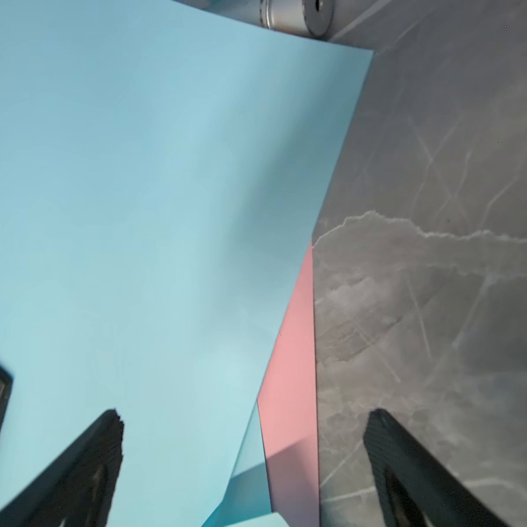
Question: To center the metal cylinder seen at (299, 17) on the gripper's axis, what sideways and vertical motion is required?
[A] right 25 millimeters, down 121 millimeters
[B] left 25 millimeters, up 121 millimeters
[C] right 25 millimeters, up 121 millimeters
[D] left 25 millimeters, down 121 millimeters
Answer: C

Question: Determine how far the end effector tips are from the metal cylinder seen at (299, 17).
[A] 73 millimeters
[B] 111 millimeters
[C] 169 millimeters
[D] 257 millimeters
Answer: C

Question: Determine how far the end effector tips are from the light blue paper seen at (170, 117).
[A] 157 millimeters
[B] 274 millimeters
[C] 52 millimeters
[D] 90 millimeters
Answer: A

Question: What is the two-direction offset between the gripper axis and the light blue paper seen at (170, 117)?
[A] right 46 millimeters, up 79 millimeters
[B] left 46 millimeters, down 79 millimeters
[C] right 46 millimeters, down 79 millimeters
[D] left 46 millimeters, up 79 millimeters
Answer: D

